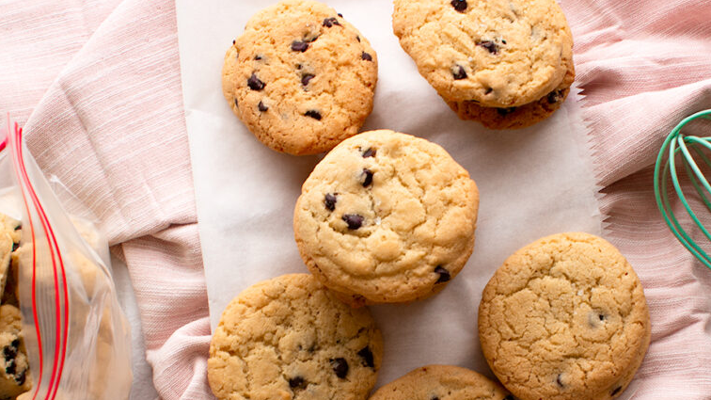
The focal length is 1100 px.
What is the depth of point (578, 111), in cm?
47.8
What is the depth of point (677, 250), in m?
0.477
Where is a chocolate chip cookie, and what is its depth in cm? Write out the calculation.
Position in the image: (387, 217)
Edges: (295, 239), (477, 197)
Apparent span = sqrt((477 - 295)**2 + (239 - 197)**2) = 187 px
Real span ~ 7.2 cm
Distance from the camera = focal length * real span / apparent span = 1100 * 7.2 / 187 = 42.4 cm
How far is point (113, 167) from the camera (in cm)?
47.7
